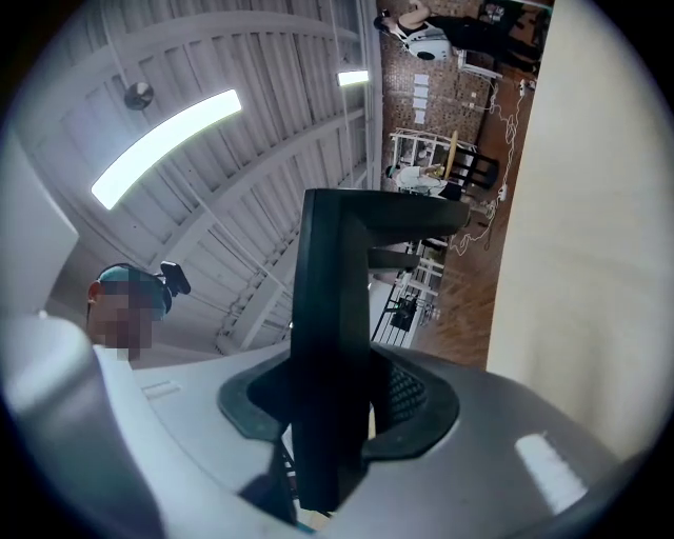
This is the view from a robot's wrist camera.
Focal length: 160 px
Say the depth of the spot at pixel (291,163). Use metres. Round it. Format: JSON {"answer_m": 2.2}
Estimate the real-world distance between the spot at pixel (306,174) and the spot at pixel (284,323). Use metres. Round it. Format: JSON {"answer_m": 3.3}
how far is it the spot at pixel (291,163) to the spot at pixel (450,185)
Use metres. Round it. Format: JSON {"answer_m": 2.3}
how much farther is the spot at pixel (409,308) compared to the spot at pixel (269,266)
Use metres. Round it. Format: JSON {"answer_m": 0.6}
distance camera the spot at pixel (450,185)
Use metres. Round it. Format: JSON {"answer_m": 1.7}
